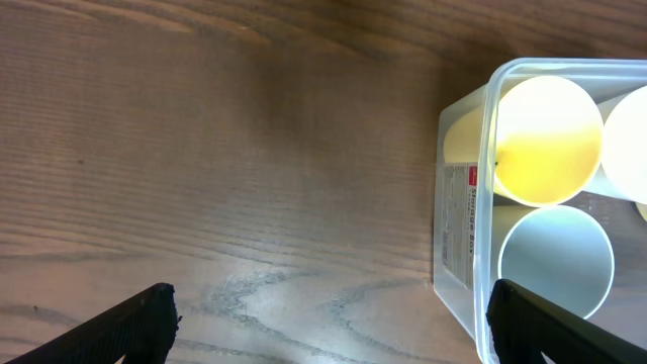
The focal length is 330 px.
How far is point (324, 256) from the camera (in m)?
0.277
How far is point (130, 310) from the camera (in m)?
0.075
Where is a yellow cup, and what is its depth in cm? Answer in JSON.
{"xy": [549, 120], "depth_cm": 22.0}
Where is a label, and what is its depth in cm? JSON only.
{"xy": [459, 172], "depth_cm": 22.8}
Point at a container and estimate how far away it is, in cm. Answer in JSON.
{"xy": [610, 77], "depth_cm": 19.6}
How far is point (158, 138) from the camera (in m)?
0.260
